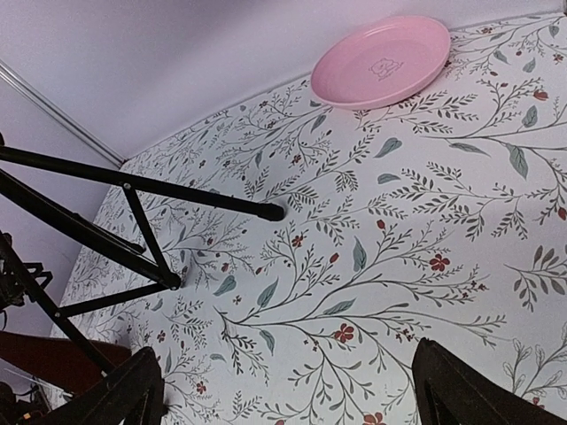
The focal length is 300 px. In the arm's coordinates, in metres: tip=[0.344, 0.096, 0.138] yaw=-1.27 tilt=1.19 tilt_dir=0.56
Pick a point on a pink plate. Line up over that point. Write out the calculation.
Pink plate: pixel (388, 61)
Going straight down, the gripper lands at: (390, 381)
Error right in the image ≈ 0.092 m
Error up in the image ≈ 0.356 m
Image right, in the arm's axes = (cos(yaw), sin(yaw)) = (cos(-1.27), sin(-1.27)) = (0.296, -0.955)
Image up, in the arm's axes = (-sin(yaw), cos(yaw)) = (0.955, 0.296)
Move = error right · image right + error up · image up = 0.092 · (0.296, -0.955) + 0.356 · (0.955, 0.296) = (0.367, 0.018) m
New position = tip + move = (0.344, 0.096) + (0.367, 0.018) = (0.711, 0.114) m
Length of the move = √(0.367² + 0.018²) = 0.367 m
Lined up already (within 0.02 m)? 0.367 ≥ 0.02, so no
